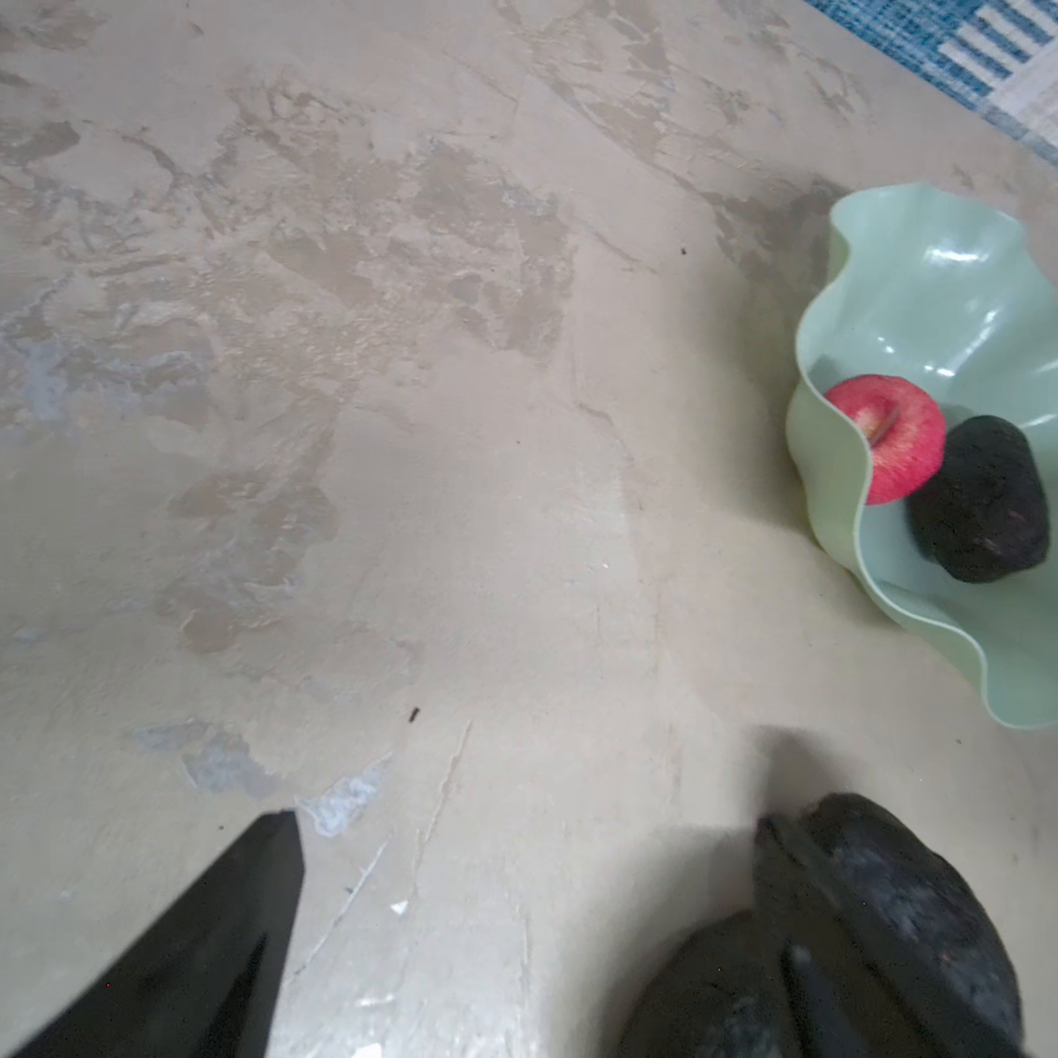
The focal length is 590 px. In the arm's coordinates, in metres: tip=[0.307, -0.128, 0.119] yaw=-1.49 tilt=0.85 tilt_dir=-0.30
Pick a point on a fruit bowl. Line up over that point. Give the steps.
Fruit bowl: at (939, 306)
Where the gripper would land: (389, 787)
Gap right in the image ≈ 0.268 m
Gap up in the image ≈ 0.209 m
Image right, in the arm's axes = (cos(yaw), sin(yaw)) = (cos(-1.49), sin(-1.49)) = (0.081, -0.997)
Image up, in the arm's axes = (-sin(yaw), cos(yaw)) = (0.997, 0.081)
Move = gap right · image right + gap up · image up = 0.268 · (0.081, -0.997) + 0.209 · (0.997, 0.081) = (0.230, -0.250) m
New position = tip + move = (0.307, -0.128) + (0.230, -0.250) = (0.537, -0.378) m
Distance to move = √(0.230² + (-0.250)²) = 0.340 m
Already lined up (within 0.02 m)? 0.340 ≥ 0.02, so no
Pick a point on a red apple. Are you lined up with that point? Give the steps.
Red apple: at (892, 409)
Where the gripper would land: (389, 787)
Gap right in the image ≈ 0.188 m
Gap up in the image ≈ 0.131 m
Image right, in the arm's axes = (cos(yaw), sin(yaw)) = (cos(-1.49), sin(-1.49)) = (0.081, -0.997)
Image up, in the arm's axes = (-sin(yaw), cos(yaw)) = (0.997, 0.081)
Move = gap right · image right + gap up · image up = 0.188 · (0.081, -0.997) + 0.131 · (0.997, 0.081) = (0.146, -0.177) m
New position = tip + move = (0.307, -0.128) + (0.146, -0.177) = (0.453, -0.305) m
Distance to move = √(0.146² + (-0.177)²) = 0.229 m
Lined up (within 0.02 m)? 0.229 ≥ 0.02, so no
